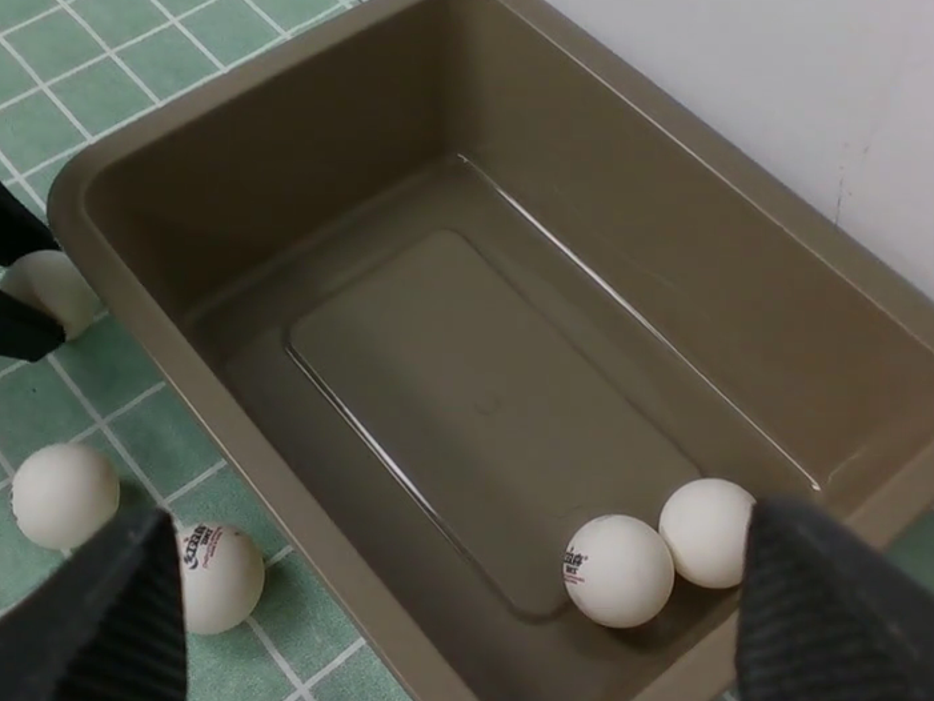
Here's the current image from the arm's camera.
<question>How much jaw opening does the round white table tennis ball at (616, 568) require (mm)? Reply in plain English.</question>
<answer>39 mm or so.</answer>
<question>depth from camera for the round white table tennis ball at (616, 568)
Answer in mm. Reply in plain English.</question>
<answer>I'd estimate 432 mm.</answer>
